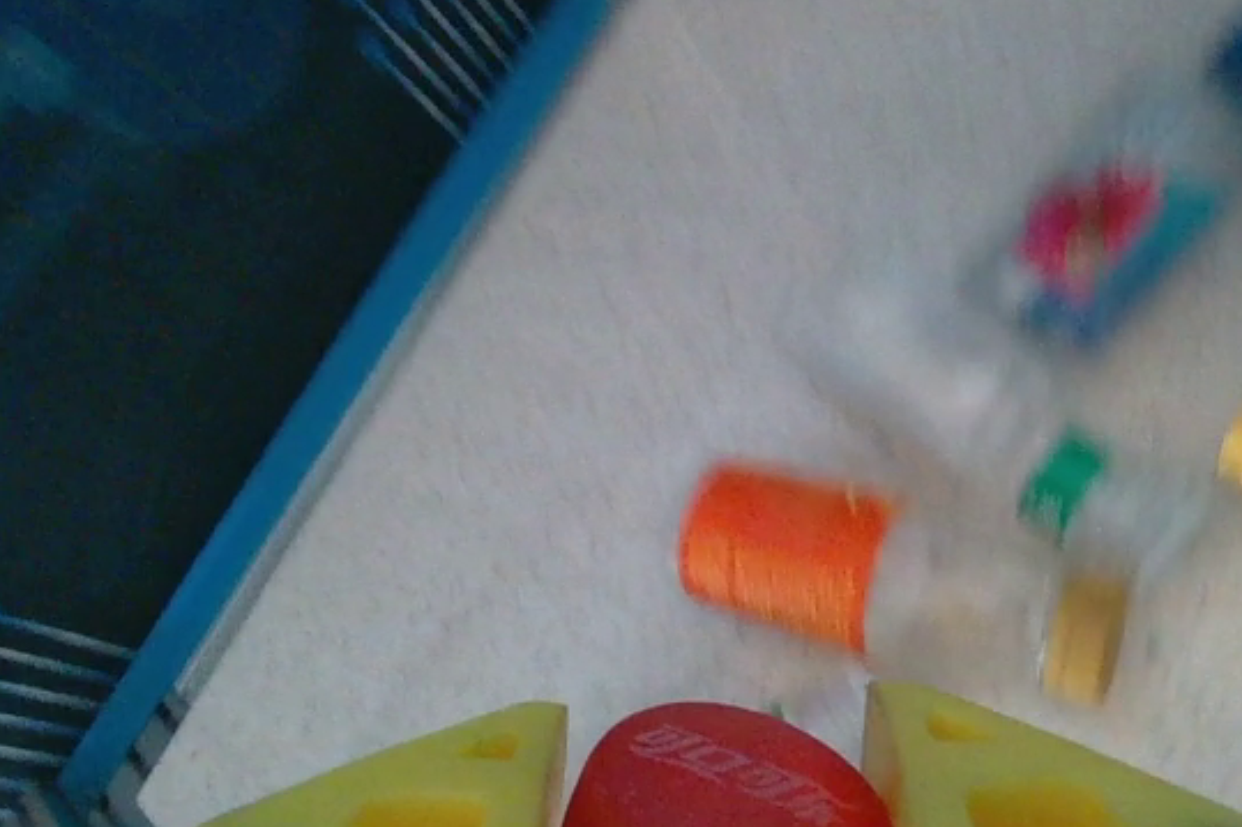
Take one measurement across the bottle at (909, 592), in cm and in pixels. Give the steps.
Real size ≈ 15.0 cm
Opposite edges: (682, 524), (1119, 656)
Size in pixels = √((1119 - 682)² + (656 - 524)²) = 457 px
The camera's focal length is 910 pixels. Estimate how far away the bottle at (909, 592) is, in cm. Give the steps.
Depth = focal length × real size / size in pixels = 910 × 15.0 / 457 = 29.9 cm
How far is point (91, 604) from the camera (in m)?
0.564
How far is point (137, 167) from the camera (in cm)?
53.1
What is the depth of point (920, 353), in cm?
32.7
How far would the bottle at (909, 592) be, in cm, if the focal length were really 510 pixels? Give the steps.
Depth = focal length × real size / size in pixels = 510 × 15.0 / 457 = 16.7 cm
